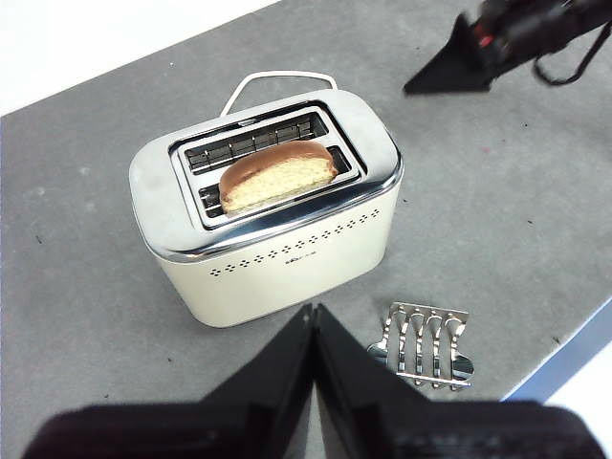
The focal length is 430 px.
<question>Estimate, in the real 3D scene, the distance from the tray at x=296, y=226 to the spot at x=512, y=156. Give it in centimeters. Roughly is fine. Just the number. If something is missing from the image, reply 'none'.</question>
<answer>none</answer>
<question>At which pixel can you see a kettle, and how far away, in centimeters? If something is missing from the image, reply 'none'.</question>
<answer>none</answer>
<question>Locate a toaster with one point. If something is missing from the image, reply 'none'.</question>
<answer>x=268, y=206</answer>
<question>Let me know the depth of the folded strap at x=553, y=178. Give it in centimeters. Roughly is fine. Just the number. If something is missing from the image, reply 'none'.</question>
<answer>none</answer>
